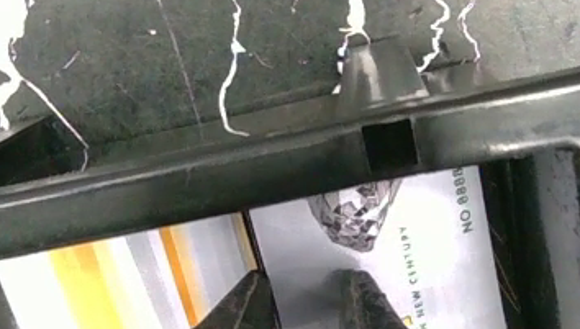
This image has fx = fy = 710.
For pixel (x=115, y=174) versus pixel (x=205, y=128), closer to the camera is pixel (x=115, y=174).
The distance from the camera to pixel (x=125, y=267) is 17.3 cm.
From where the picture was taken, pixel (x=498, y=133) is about 9.7 cm away.
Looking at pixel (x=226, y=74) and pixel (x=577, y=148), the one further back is pixel (x=226, y=74).
